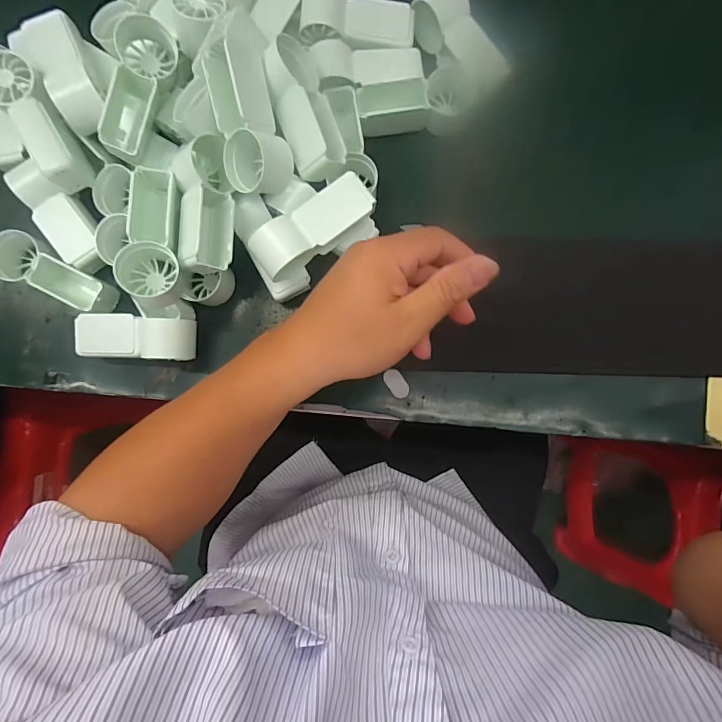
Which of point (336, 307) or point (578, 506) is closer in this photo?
point (336, 307)

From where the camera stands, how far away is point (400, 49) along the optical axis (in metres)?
0.333

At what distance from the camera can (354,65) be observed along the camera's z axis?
0.324 metres

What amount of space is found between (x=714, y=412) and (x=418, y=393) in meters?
0.239

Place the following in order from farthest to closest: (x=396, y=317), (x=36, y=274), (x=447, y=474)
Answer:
(x=447, y=474) > (x=36, y=274) > (x=396, y=317)

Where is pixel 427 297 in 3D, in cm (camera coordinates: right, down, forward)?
(3.7, -3.5, 22.6)

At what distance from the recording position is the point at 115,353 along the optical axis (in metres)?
0.317

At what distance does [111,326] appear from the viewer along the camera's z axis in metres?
0.315

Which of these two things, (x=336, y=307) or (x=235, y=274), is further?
(x=235, y=274)

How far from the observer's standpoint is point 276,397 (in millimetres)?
245

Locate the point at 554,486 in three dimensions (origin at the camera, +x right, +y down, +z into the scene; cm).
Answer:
(50.4, 32.5, 106.3)

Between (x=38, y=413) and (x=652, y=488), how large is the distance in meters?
1.262

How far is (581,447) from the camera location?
3.079 ft

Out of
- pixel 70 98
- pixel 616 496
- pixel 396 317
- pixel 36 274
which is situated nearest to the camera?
pixel 396 317

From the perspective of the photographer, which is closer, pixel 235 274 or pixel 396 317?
pixel 396 317

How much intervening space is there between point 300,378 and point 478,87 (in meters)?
0.290

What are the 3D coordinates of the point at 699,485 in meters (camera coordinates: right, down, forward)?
(0.534, 0.197, 0.646)

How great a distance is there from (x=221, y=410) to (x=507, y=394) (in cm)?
22.4

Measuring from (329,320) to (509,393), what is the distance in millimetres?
186

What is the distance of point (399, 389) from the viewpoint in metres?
0.338

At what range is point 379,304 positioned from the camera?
0.225m

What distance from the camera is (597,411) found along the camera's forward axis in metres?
0.341

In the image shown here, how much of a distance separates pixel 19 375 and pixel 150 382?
0.367 feet
